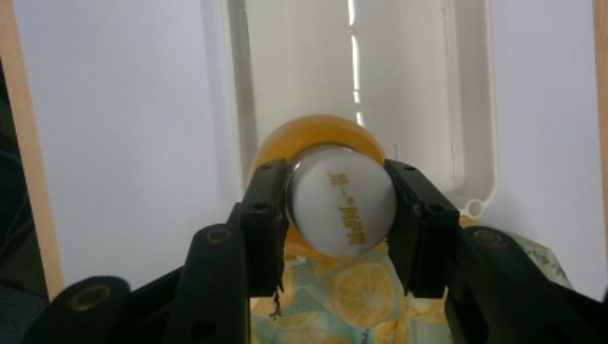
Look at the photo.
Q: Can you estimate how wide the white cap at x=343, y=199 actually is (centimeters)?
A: It's about 3.1 centimeters across.
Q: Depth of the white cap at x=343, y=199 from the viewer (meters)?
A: Looks like 0.090 meters.
